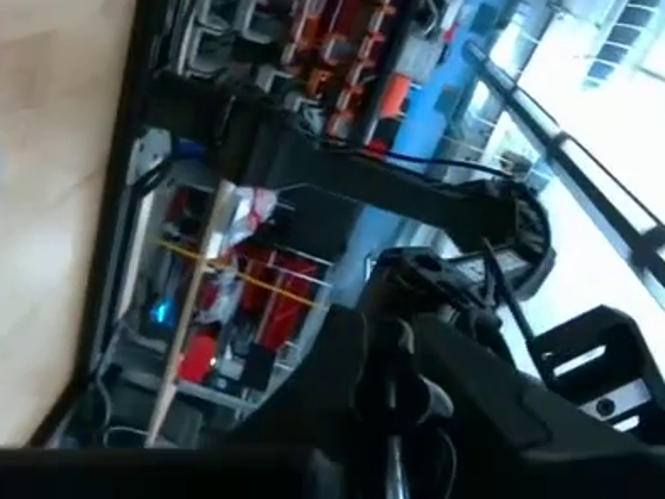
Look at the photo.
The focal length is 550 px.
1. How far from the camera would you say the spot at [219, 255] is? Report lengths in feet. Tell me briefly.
8.2 ft from the camera.
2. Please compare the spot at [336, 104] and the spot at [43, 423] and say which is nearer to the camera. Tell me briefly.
The spot at [43, 423] is the nearer one.
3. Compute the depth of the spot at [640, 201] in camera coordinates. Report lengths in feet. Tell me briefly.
It's about 8.2 ft away.
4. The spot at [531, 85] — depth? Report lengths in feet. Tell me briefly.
Approximately 14.0 ft.
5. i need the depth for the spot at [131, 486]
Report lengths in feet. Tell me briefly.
0.1 ft, roughly.
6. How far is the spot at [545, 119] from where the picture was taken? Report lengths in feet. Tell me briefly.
That's 11.9 ft.
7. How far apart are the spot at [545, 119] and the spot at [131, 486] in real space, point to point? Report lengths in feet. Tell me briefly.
Somewhere around 13.0 ft.
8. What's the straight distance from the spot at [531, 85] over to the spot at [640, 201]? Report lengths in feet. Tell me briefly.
It's about 6.8 ft.
